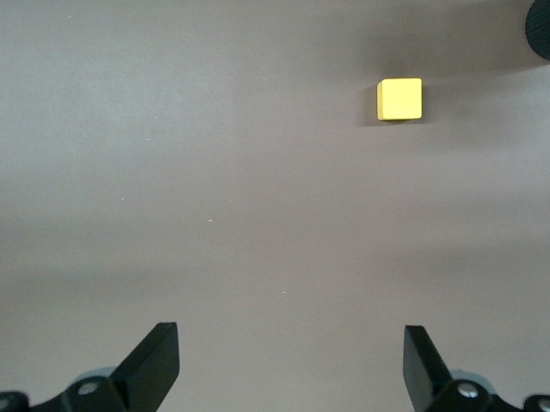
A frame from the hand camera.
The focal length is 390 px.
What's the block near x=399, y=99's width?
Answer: 57 mm
